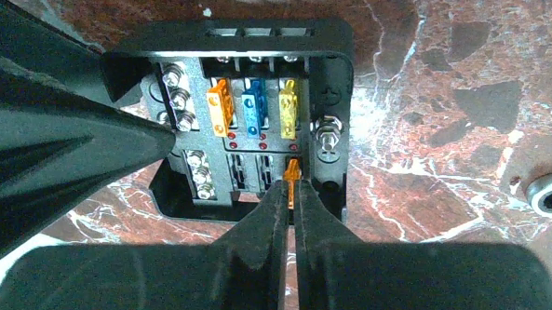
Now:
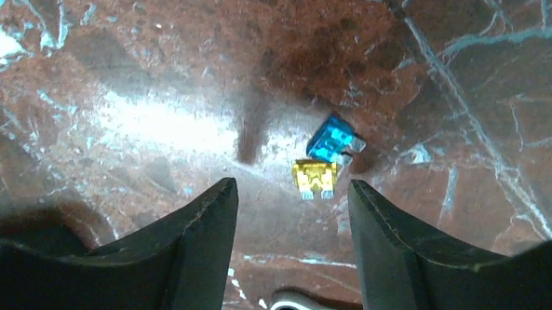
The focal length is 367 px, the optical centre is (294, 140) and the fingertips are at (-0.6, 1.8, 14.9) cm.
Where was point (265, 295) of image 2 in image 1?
[527, 177]
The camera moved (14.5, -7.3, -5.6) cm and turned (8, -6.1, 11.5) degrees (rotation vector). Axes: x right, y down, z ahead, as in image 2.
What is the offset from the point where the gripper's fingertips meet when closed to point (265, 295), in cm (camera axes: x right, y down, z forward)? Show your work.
Same point in image 1: (527, 177)
Lens distortion: small
Without the rotation = (527, 177) rotated by (-8, 6.1, -11.5) degrees = (599, 178)
Parallax in x = 599 - 265 = 334 px
Pixels from centre = 599 - 294 = 305 px
Depth = (focal length * move right - pixels from centre * move ahead) / parallax = (367 * 14.5 - 305 * (-5.6)) / 334 = (5321.5 - (-1708)) / 334 = 7029.5 / 334 = 21.0 cm
Right of the camera = (x - centre x) * depth / focal length = (265 - 294) * 21.0 / 367 = -1.7 cm
Down from the camera = (y - centre y) * depth / focal length = (295 - 140) * 21.0 / 367 = 8.9 cm
Offset = (right, down, depth) - fingertips = (-1.7, 8.9, 21.0) - (-0.6, 1.8, 14.9) = (-1.1, 7.1, 6.1) cm
If I closed now, would that point be between the fingertips? no
